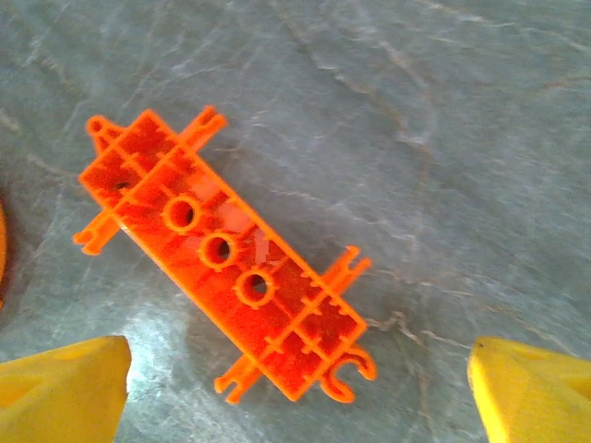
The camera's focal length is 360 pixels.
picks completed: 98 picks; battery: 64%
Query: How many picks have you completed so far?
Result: I have completed 98 picks.
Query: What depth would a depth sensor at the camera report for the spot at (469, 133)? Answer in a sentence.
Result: The estimated depth of the spot at (469, 133) from the camera is 13.4 centimetres.
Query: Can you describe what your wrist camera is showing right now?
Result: An orange plastic toy piece, shaped like a vehicle chassis with hooks and clips sticking out, lies on a dark grey-green surface with pale veins. Two yellow gripper fingers show at the lower left and lower right, and part of another orange object is cut off at the left edge.
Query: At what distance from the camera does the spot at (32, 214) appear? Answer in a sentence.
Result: The estimated depth of the spot at (32, 214) from the camera is 13.5 centimetres.
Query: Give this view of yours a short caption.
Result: Toy chassis piece on a veined surface
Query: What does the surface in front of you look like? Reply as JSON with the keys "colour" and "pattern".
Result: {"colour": "grey-green", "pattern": "marbled with pale veins"}
